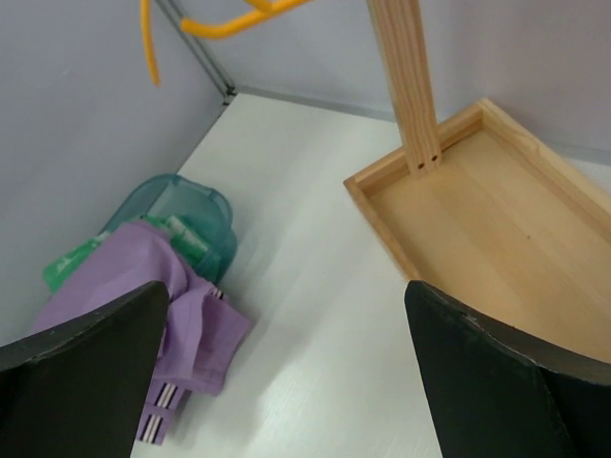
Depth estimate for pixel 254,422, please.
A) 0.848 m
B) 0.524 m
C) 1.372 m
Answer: B
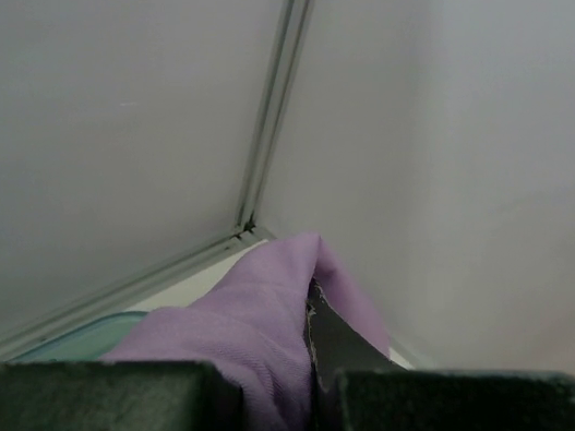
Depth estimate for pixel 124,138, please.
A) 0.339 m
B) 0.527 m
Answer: B
